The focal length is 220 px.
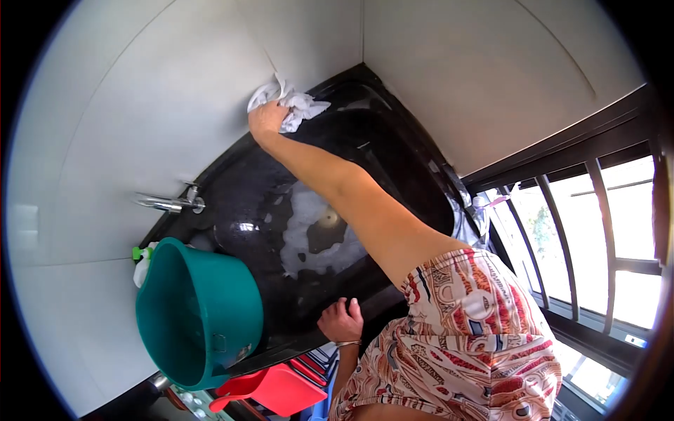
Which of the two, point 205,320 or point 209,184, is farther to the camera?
point 209,184

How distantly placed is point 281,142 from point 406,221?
0.823 feet

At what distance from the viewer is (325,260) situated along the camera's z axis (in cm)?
65.2

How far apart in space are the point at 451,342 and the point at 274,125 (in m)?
0.432

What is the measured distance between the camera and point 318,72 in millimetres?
421

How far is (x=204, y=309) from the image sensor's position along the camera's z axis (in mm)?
300

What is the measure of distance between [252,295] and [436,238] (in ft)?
1.513

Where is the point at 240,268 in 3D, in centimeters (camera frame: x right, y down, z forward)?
(-25.2, 15.0, 50.6)

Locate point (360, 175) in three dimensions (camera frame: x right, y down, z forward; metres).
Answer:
(0.029, -0.045, 0.276)

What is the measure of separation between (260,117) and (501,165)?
52.5 centimetres

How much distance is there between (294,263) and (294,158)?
0.413 metres

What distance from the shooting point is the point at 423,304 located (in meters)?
0.151

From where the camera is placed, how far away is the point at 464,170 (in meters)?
0.433

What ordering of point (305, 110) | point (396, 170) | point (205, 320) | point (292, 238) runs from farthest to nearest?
point (292, 238) > point (396, 170) > point (305, 110) > point (205, 320)

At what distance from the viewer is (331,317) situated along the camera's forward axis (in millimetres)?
460

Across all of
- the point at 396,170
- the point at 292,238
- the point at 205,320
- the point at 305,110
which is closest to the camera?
the point at 205,320

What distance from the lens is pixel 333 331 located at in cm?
43.4

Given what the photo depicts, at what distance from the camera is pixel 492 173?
0.405 metres

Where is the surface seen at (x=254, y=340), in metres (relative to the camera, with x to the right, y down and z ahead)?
(-0.209, 0.327, 0.442)

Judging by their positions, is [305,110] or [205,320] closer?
[205,320]

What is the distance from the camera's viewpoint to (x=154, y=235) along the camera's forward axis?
0.493m

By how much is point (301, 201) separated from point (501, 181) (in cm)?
56.8
